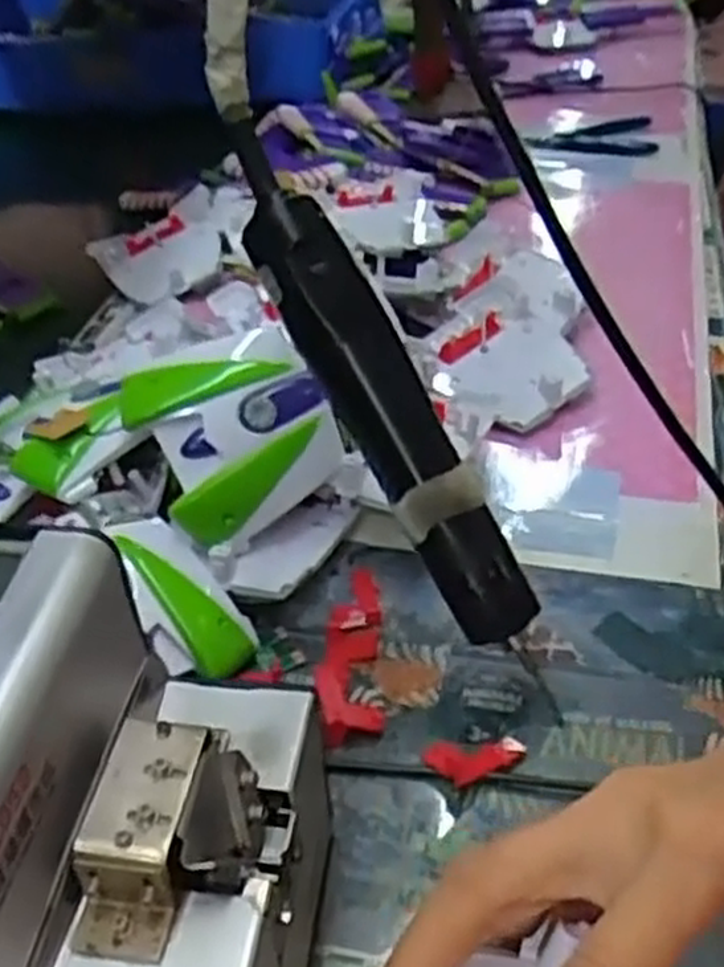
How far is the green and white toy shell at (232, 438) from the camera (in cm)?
47.1
